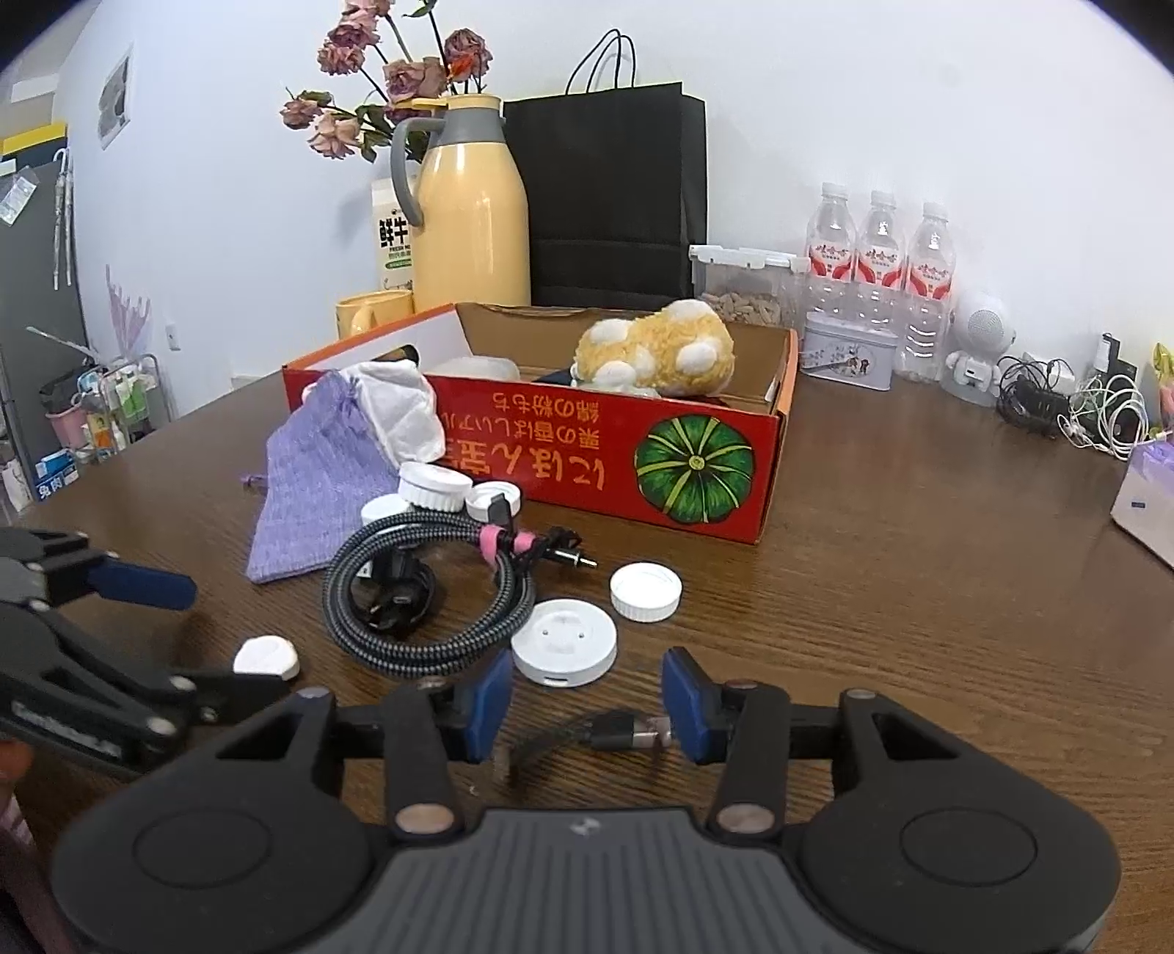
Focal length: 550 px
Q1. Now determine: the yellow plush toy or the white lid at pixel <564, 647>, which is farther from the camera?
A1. The yellow plush toy is the more distant one.

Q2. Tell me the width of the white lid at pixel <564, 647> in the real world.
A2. Around 1.5 in across.

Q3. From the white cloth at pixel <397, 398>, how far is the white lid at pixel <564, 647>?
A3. They're about 6.9 in apart.

